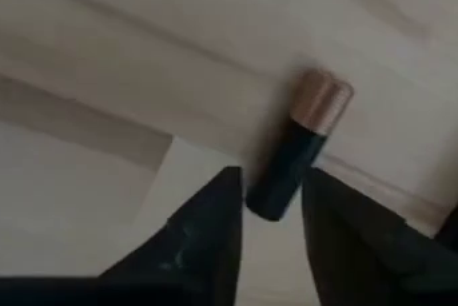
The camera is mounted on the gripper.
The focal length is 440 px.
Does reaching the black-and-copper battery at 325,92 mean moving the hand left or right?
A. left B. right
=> B
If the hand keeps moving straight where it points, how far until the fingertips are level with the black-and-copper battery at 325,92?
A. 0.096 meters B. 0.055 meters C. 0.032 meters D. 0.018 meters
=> C
